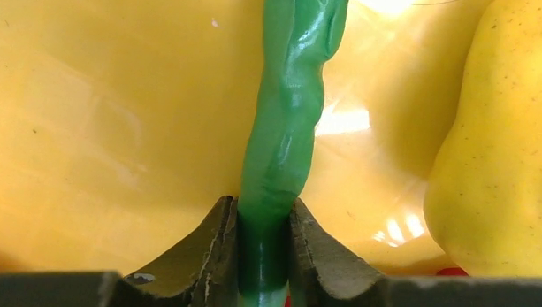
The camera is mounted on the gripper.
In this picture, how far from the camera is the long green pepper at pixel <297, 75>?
107 millimeters
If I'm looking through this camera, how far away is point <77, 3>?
112 millimeters
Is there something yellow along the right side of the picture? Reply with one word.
Yes
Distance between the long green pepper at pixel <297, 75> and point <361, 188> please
63 millimeters
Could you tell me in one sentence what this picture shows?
A dark two-fingered gripper is closed around a long, shiny green pepper-like object above a glossy yellow-orange surface, with a rounded yellow object on the right and bits of red near the bottom.
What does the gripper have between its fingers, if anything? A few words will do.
A long, shiny green pepper-like object
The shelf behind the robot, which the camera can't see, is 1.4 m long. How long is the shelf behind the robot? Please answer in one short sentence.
The shelf behind the robot is 1.4 m long.
